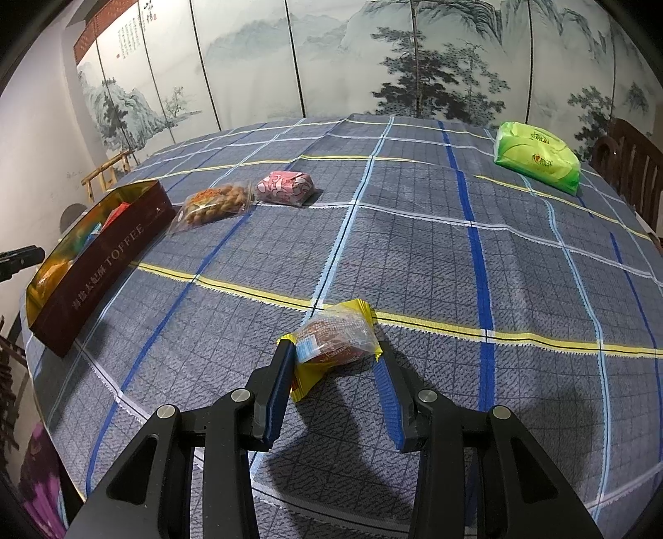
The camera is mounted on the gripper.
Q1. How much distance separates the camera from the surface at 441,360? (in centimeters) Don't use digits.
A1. twelve centimetres

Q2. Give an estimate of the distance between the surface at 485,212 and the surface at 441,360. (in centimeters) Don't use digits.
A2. sixteen centimetres

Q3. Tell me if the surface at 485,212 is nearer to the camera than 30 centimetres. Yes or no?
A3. yes

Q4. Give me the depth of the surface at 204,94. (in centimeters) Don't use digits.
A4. ninety-four centimetres

